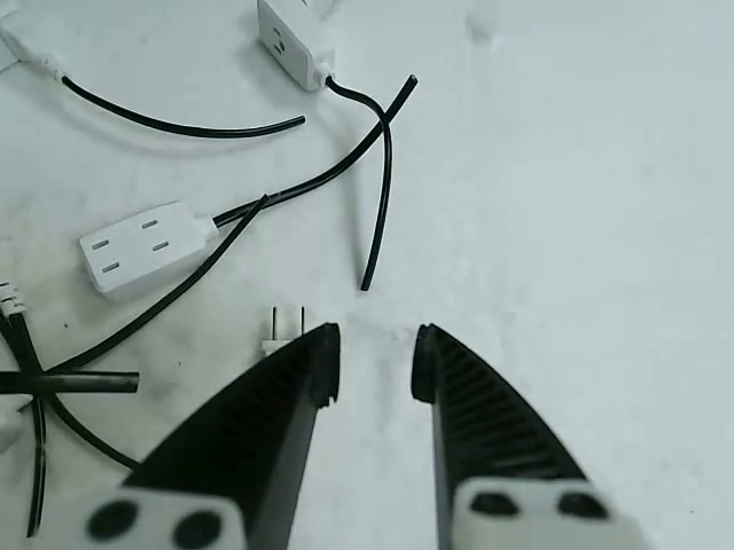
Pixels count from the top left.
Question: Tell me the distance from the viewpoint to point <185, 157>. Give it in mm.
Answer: Approximately 265 mm

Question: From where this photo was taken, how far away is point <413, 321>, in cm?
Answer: Approximately 25 cm

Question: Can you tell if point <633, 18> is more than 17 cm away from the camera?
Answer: Yes

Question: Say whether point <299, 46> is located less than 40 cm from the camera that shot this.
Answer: Yes

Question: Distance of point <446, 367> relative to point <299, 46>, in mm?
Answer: Approximately 212 mm

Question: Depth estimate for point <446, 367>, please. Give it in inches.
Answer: Approximately 5 in

